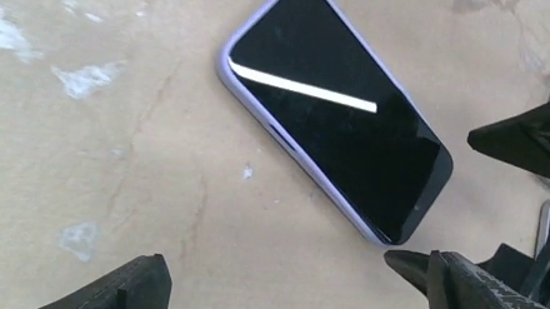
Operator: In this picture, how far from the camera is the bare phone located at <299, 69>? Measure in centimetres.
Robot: 27.7 centimetres
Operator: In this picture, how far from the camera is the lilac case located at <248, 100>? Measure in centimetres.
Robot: 26.5 centimetres
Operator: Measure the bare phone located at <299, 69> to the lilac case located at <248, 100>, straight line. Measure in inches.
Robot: 1.3 inches
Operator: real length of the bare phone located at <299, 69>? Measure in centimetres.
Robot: 14.8 centimetres
